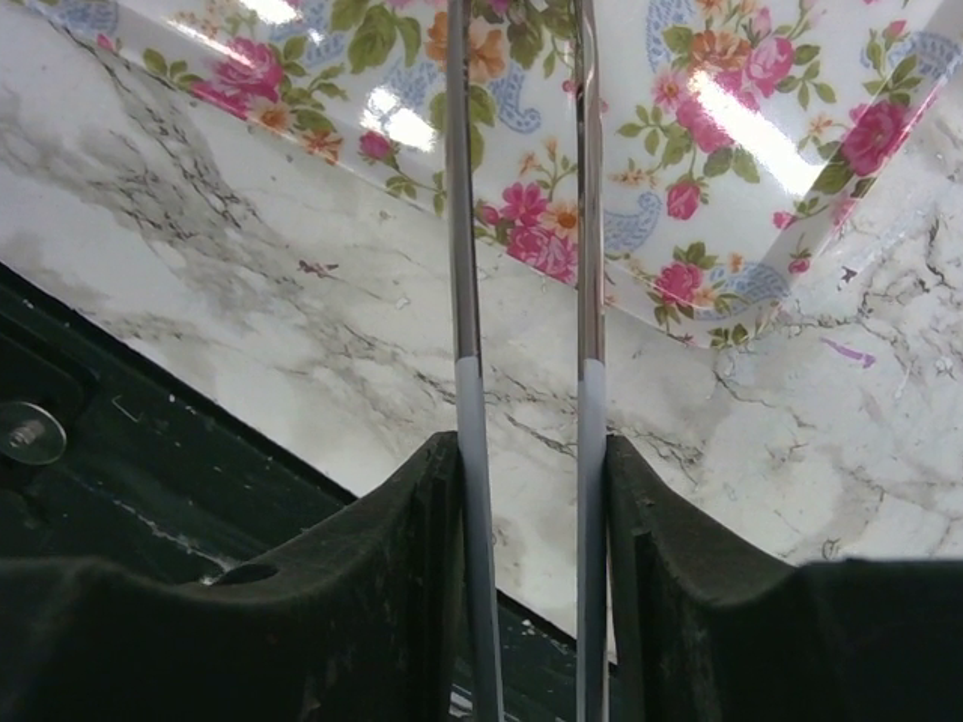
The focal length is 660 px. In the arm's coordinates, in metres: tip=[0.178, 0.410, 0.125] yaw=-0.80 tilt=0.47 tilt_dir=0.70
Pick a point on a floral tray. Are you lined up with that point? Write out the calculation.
Floral tray: at (769, 94)
Spot straight below the gripper: (537, 300)
Error right in the image ~ 0.080 m
Error up in the image ~ 0.072 m
Image right, in the arm's axes = (cos(yaw), sin(yaw)) = (cos(-0.80), sin(-0.80)) = (0.697, -0.717)
Image up, in the arm's axes = (-sin(yaw), cos(yaw)) = (0.717, 0.697)
Move = error right * image right + error up * image up = 0.080 * (0.697, -0.717) + 0.072 * (0.717, 0.697) = (0.107, -0.007) m
New position = tip + move = (0.178, 0.410) + (0.107, -0.007) = (0.285, 0.403) m
Distance to move = sqrt(0.107**2 + (-0.007)**2) = 0.107 m
Lined up (within 0.02 m)? 0.107 >= 0.02, so no
